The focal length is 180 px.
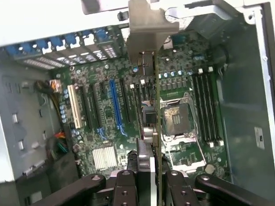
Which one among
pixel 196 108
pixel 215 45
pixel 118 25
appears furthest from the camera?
pixel 196 108

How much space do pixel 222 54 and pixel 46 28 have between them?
273mm

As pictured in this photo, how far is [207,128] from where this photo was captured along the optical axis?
354mm

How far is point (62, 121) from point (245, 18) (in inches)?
13.52

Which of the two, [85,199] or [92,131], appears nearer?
[85,199]

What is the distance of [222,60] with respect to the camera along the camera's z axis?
31.2 centimetres

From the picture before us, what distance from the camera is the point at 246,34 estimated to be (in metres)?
0.226

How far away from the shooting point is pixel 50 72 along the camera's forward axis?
35.3 centimetres

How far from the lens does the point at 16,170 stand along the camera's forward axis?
0.222 meters

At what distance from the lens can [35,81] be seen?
0.303 m

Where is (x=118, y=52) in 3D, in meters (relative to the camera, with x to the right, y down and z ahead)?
(-0.034, -0.090, 0.316)

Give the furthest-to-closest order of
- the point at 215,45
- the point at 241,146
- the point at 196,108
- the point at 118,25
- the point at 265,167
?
the point at 196,108 > the point at 215,45 > the point at 241,146 > the point at 265,167 > the point at 118,25

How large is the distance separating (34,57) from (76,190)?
0.233 metres

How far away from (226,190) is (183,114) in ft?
0.896

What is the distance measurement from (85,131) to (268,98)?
309 millimetres

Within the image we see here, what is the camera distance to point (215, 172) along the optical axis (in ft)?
1.182

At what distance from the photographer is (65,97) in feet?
1.152

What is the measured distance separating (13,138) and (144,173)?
20.4 centimetres

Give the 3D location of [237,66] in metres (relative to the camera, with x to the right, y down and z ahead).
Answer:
(0.154, -0.056, 0.268)

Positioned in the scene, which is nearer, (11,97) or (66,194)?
(66,194)

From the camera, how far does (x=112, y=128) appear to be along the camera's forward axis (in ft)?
1.176

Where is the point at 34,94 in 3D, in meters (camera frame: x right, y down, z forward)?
(-0.173, -0.015, 0.295)

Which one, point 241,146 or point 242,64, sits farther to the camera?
point 241,146
